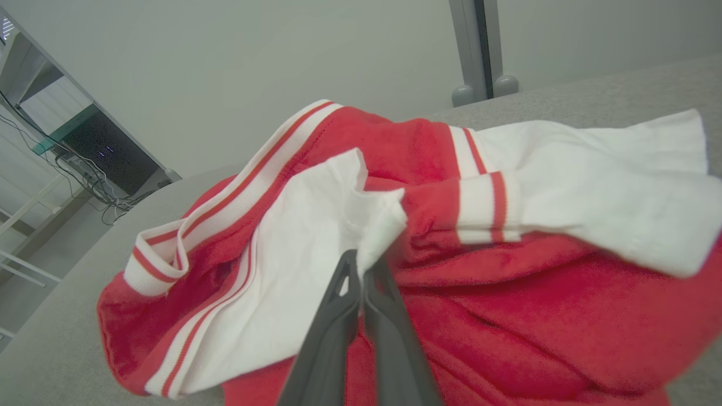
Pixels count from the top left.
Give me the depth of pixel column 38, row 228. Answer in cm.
Approximately 211.0 centimetres
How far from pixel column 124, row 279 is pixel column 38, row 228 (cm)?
Approximately 312.1 centimetres
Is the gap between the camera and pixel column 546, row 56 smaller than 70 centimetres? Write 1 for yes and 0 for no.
1
